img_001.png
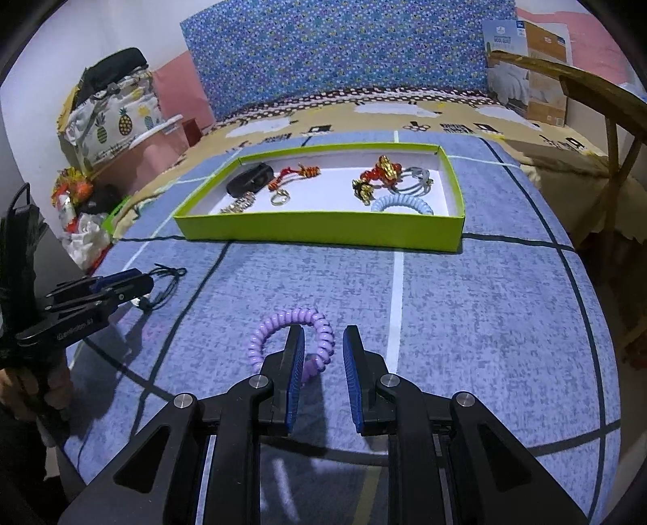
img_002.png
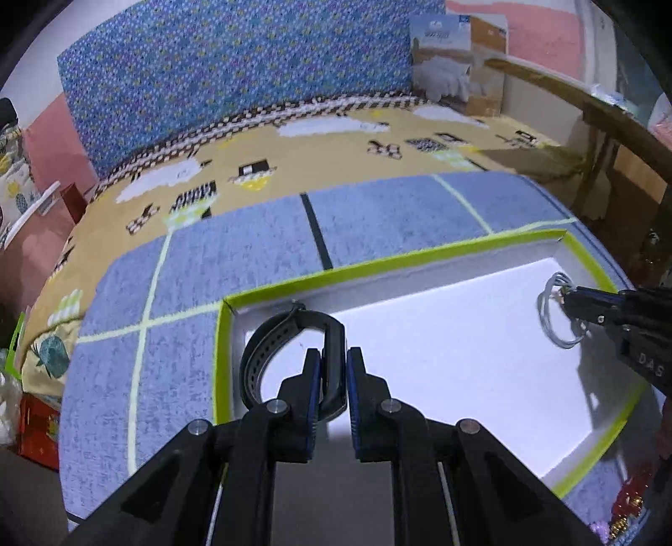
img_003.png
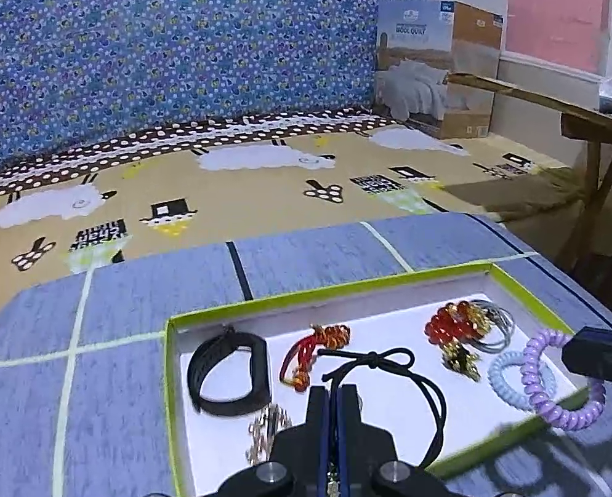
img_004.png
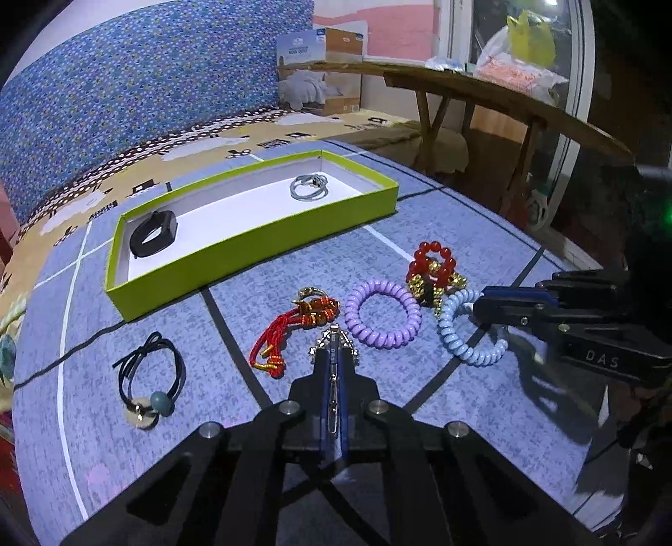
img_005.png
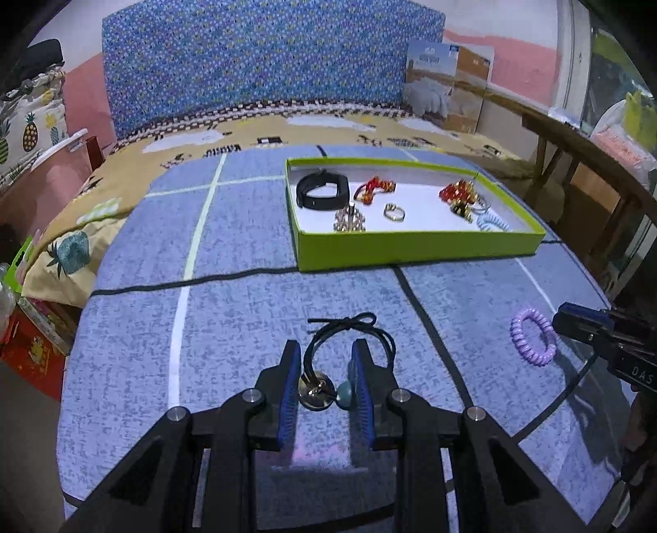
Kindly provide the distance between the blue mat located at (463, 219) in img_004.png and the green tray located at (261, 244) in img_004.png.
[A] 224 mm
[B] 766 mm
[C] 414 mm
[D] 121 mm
A

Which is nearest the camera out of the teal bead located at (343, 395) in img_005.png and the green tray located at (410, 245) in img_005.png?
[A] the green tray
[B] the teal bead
B

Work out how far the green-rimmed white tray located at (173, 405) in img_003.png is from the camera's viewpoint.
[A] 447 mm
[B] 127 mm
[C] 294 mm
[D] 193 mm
D

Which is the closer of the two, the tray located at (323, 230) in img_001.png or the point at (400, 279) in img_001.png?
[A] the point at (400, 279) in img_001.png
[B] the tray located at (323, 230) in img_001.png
A

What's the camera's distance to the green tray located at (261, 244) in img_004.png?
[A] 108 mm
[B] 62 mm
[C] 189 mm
C

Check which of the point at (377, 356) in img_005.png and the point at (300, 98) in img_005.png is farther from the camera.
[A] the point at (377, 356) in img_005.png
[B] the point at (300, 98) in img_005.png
B

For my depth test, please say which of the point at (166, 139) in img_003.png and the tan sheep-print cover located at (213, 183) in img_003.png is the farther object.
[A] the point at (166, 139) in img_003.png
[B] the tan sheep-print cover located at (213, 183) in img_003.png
A

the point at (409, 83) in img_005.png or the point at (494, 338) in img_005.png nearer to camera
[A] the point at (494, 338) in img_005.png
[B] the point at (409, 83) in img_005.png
A

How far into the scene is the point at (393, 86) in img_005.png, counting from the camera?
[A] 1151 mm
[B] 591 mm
A

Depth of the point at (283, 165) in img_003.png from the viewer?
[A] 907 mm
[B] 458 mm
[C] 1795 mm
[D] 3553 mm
A

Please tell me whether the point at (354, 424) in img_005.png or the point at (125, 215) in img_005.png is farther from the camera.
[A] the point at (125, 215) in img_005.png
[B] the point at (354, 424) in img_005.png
A

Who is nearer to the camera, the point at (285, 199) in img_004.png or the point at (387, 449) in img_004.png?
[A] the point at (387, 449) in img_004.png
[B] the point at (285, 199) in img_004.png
A

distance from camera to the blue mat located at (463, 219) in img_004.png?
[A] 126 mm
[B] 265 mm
B

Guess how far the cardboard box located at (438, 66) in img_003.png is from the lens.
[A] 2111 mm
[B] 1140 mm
B

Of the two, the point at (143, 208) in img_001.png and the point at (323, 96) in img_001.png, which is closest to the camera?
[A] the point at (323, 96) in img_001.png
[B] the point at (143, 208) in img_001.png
B

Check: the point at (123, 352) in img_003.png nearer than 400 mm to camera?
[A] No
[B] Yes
B

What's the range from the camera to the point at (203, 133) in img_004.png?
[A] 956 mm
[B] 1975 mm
A

